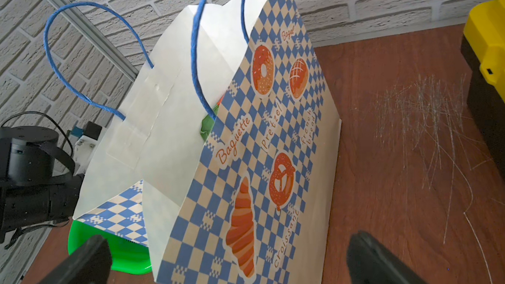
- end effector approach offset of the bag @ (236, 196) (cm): 8.7
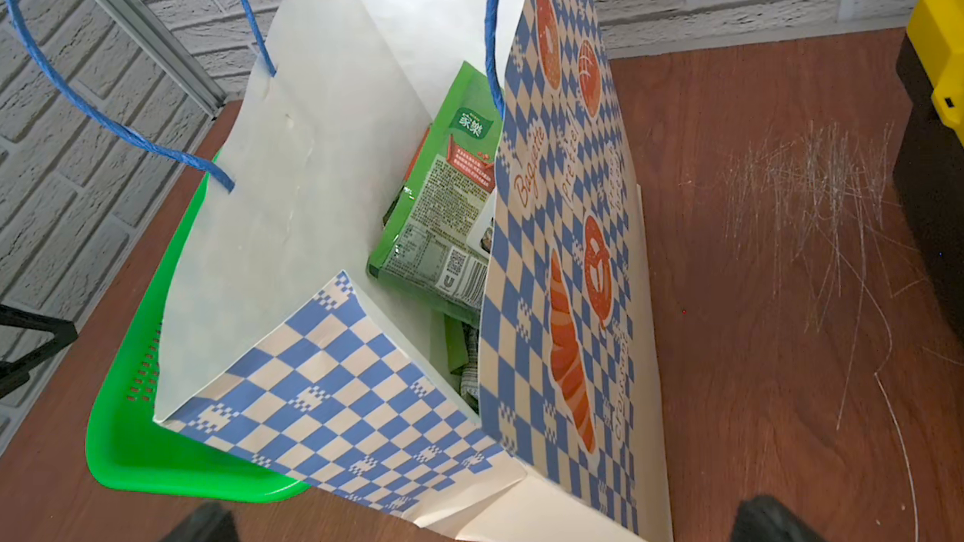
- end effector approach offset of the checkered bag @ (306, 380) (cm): 7.7
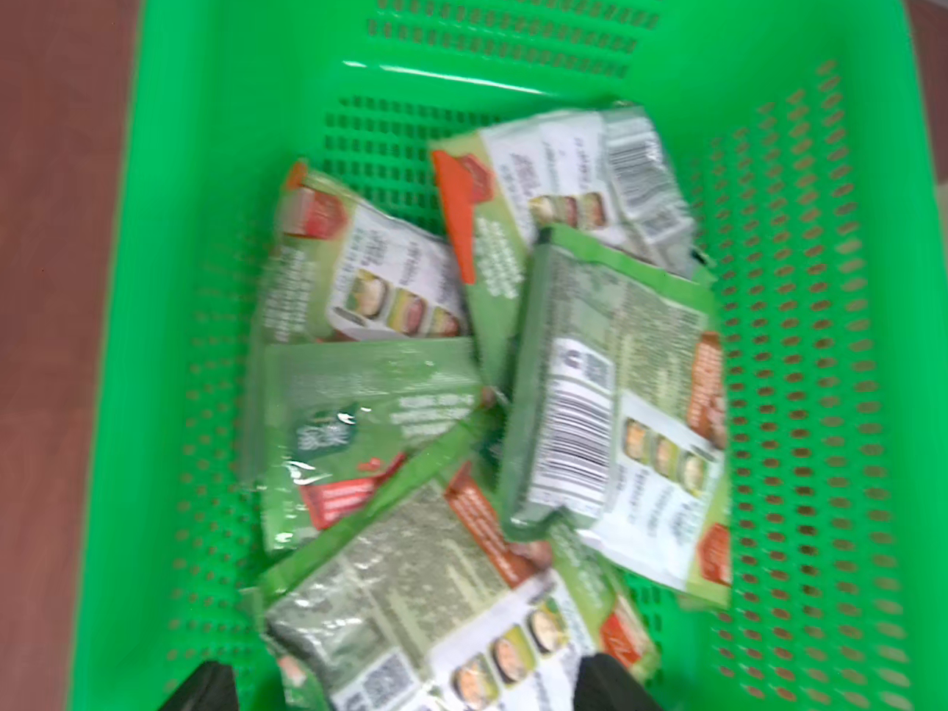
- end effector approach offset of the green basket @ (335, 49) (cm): 20.9
